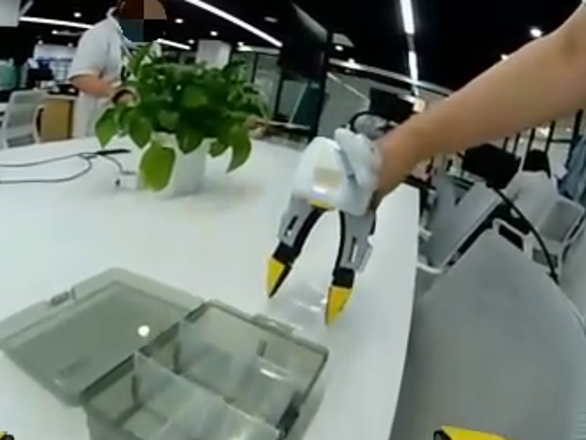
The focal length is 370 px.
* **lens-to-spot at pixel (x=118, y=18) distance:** 1.285m.
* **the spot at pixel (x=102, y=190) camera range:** 0.671m.
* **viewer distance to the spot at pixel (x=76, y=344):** 0.235m.
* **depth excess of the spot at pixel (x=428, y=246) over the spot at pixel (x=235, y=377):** 1.280m.
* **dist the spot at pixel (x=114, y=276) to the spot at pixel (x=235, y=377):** 0.164m.
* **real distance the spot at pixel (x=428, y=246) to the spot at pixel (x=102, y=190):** 1.345m.
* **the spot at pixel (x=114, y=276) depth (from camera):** 0.340m.
